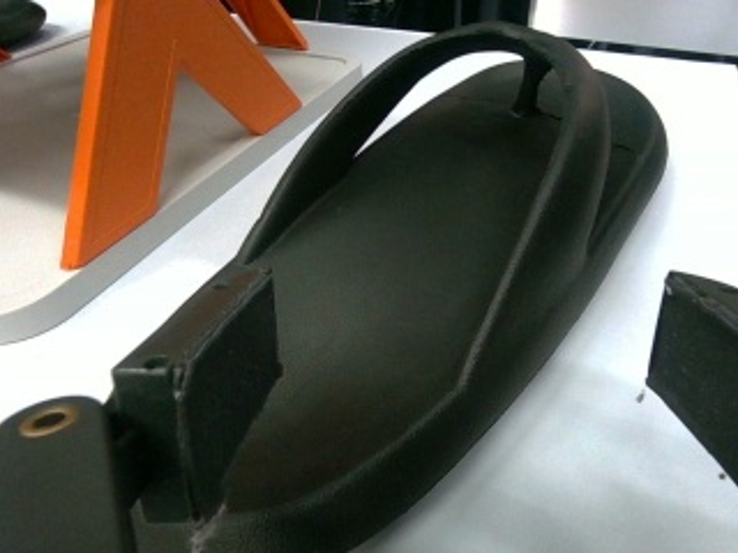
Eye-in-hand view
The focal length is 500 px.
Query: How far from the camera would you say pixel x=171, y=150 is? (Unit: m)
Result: Roughly 0.25 meters.
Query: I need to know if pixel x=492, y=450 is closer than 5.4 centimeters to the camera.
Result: No
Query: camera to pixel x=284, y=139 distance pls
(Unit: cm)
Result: Looks like 27 centimeters.
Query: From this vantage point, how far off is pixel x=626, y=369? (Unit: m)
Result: Approximately 0.15 meters.
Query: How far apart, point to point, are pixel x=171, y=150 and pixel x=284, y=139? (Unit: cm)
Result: Around 5 centimeters, point to point.
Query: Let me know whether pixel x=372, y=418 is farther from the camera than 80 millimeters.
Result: Yes
